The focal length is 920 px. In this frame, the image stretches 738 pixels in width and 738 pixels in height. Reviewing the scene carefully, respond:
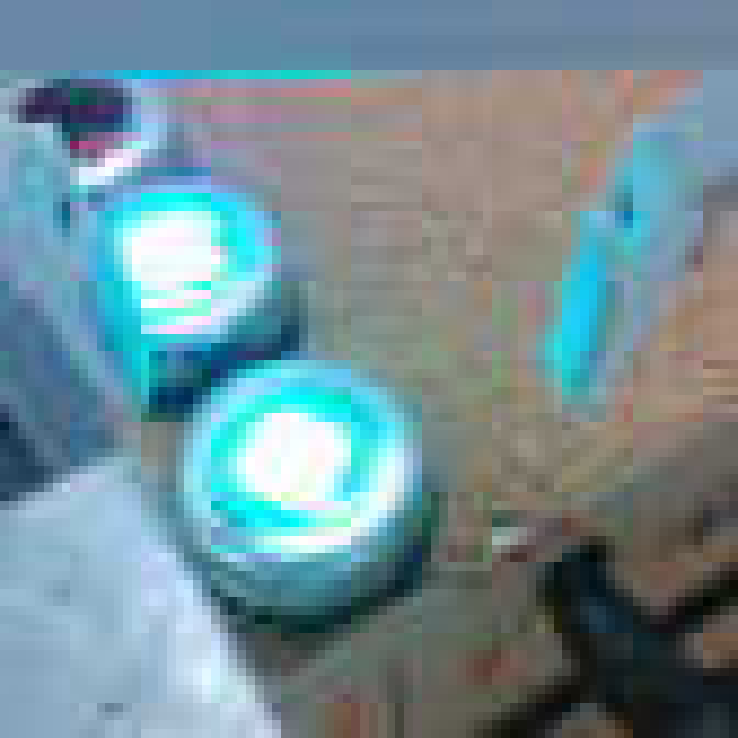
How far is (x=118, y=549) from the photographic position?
741mm

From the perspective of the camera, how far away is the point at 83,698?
0.676 m

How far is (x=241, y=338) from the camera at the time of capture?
0.269 m

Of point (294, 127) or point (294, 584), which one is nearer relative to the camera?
point (294, 584)

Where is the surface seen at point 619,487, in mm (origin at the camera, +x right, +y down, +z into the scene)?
(71, 35, 274)

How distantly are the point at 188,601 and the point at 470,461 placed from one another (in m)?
0.500

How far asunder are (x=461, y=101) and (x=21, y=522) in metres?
0.561

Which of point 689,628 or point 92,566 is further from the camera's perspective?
point 92,566

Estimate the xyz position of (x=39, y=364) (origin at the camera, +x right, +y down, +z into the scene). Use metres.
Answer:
(-0.486, -0.008, 1.335)

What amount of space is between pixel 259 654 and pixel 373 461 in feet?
0.199

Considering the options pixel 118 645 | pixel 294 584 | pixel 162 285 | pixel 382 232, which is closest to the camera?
pixel 294 584

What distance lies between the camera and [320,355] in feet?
0.972

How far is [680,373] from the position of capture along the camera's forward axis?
283 mm

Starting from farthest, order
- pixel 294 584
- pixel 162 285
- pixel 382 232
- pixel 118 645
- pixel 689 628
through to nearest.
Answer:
pixel 118 645
pixel 689 628
pixel 382 232
pixel 162 285
pixel 294 584

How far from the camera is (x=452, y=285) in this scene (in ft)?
1.014

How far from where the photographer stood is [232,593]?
0.235 m

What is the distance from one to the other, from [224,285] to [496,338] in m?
0.088

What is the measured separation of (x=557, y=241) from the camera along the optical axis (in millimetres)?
317

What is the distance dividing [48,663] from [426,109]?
0.531 metres

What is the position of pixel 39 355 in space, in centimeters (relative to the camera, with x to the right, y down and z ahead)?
(-48.2, -2.1, 132.5)

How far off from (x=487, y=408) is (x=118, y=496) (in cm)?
55.4

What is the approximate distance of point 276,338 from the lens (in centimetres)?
28.2

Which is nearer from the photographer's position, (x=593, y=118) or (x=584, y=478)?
(x=584, y=478)
